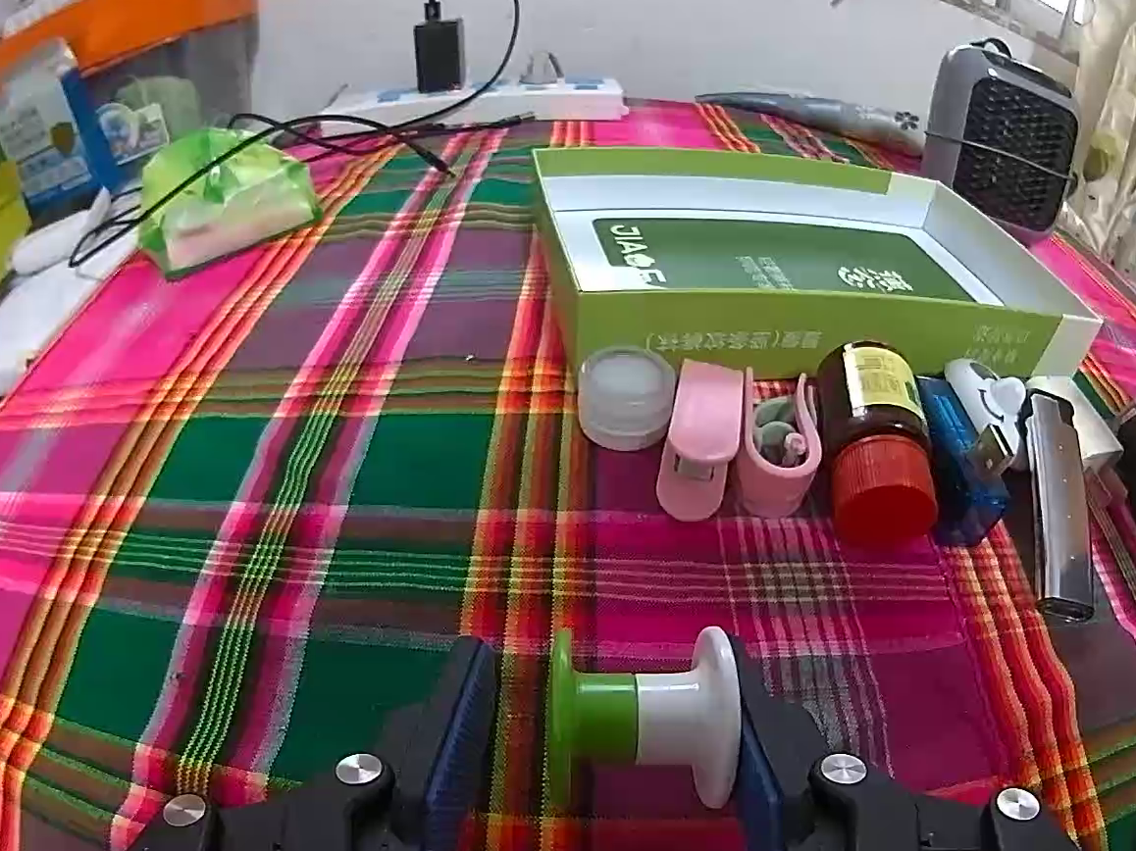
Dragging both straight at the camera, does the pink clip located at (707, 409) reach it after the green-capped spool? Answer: yes
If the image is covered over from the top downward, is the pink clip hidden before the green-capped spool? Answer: yes
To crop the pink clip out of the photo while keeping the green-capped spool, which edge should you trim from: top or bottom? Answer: top
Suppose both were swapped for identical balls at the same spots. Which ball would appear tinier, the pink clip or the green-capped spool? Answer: the pink clip
